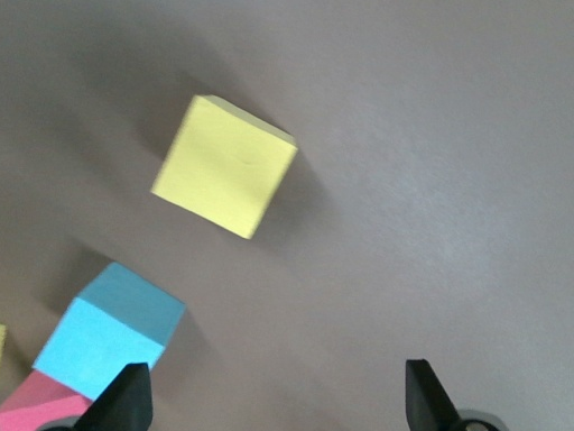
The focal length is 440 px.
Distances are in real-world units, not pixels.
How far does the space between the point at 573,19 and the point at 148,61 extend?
0.28 m

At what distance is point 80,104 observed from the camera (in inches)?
11.47

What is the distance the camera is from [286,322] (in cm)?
33.0

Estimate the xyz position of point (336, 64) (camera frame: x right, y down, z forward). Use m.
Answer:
(0.033, -0.099, 0.281)

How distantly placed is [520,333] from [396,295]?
4.16 inches

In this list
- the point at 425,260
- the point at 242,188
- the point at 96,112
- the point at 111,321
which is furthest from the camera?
the point at 425,260

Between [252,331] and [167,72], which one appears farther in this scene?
[252,331]

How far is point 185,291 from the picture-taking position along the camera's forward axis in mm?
326

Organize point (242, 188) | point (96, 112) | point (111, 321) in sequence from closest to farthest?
point (242, 188)
point (111, 321)
point (96, 112)

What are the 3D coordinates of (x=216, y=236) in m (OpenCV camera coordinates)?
(-0.050, 0.015, 0.314)

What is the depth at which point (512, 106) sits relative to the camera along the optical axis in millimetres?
285

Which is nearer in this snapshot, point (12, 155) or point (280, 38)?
point (280, 38)

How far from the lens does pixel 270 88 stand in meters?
0.29

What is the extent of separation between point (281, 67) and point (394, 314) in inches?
7.74

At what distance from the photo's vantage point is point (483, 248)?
12.29 inches

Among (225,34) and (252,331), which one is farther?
(252,331)

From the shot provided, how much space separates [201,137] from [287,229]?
0.10 metres

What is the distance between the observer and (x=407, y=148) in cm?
29.5

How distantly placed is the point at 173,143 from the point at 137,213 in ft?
0.19

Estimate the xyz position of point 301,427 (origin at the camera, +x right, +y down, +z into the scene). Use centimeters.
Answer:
(1.2, 17.2, 35.5)

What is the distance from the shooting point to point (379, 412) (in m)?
0.35

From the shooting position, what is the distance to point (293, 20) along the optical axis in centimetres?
27.5

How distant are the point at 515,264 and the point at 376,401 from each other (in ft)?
0.50
